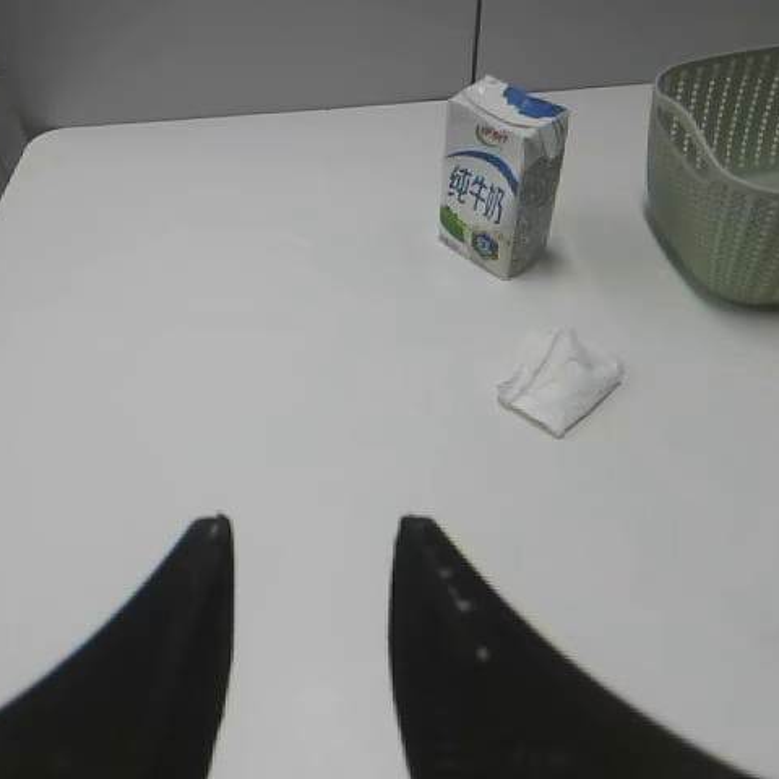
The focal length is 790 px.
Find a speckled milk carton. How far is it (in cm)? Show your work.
Location: (505, 177)
Edge pixels: (441, 168), (556, 188)
Size in pixels = sqrt((556 - 441)^2 + (188 - 168)^2) = 117 px
Physical size ≈ 6.8 cm
Distance = focal length * physical size / size in pixels = 790 * 6.8 / 117 = 45.9 cm
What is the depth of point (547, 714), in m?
0.070
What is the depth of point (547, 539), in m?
0.377
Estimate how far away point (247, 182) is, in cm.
60.8
